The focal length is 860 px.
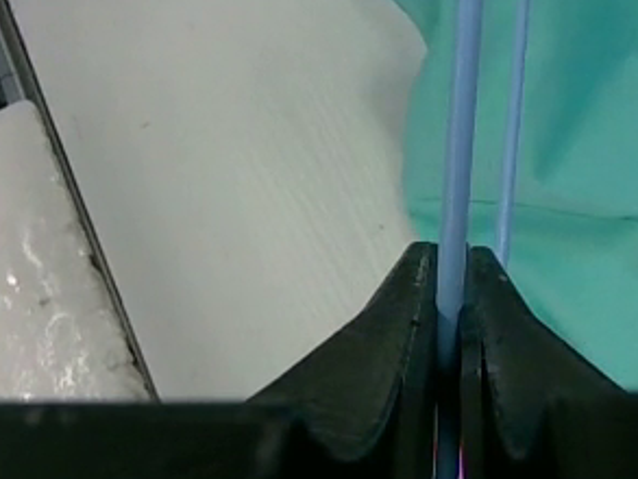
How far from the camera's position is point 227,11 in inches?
17.56

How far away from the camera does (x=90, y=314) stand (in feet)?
1.379

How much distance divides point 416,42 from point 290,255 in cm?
12.1

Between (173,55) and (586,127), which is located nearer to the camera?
(586,127)

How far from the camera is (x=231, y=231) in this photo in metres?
0.414

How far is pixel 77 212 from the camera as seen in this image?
43.6 centimetres

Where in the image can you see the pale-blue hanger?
[469, 62]

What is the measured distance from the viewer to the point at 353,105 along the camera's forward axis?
0.416 meters

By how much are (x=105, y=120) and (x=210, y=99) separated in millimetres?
54

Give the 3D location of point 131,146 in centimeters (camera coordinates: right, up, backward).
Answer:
(-9.1, 4.6, -43.9)

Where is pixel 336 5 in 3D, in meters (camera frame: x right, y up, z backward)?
(0.009, 0.119, -0.432)

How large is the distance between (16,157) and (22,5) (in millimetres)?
89

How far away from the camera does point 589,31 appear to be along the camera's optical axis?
32.1cm

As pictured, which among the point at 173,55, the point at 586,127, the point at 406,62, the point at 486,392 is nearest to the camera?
the point at 486,392

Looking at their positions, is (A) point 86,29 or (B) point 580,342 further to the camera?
(A) point 86,29

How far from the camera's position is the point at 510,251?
0.347m

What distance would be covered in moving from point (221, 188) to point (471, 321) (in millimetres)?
324

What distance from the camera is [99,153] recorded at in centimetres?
44.2
